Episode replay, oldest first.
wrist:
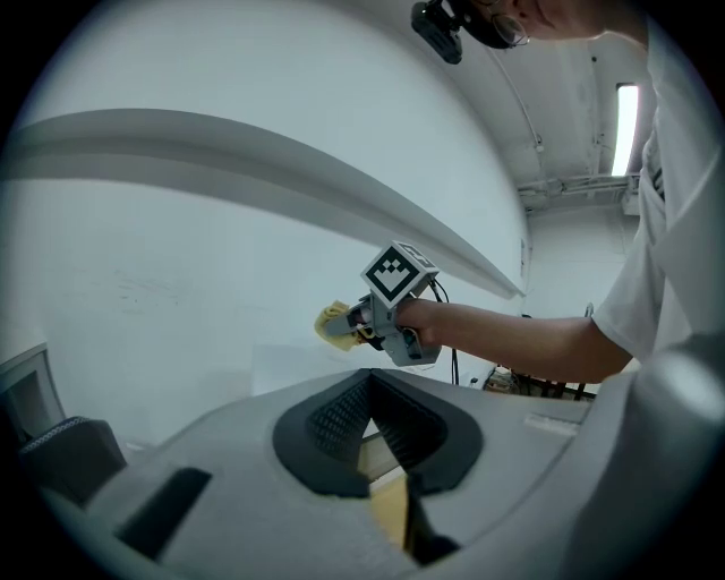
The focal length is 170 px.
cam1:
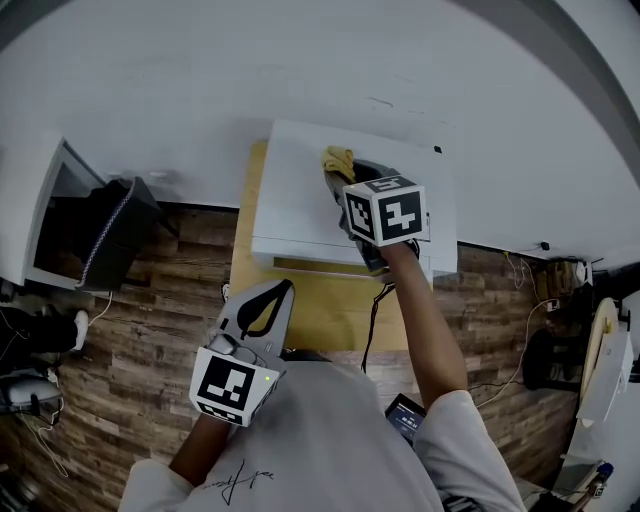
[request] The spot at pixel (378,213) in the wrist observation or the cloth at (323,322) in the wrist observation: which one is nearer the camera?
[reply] cloth at (323,322) in the wrist observation
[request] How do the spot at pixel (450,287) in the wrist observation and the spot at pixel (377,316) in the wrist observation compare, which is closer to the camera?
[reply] spot at pixel (377,316) in the wrist observation
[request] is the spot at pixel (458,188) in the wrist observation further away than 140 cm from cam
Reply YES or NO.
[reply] NO
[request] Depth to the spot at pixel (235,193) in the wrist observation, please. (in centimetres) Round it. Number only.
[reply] 41
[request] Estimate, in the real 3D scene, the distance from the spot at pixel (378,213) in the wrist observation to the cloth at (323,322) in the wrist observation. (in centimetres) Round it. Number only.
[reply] 58
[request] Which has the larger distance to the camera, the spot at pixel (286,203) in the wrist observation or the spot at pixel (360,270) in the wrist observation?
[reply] spot at pixel (360,270) in the wrist observation
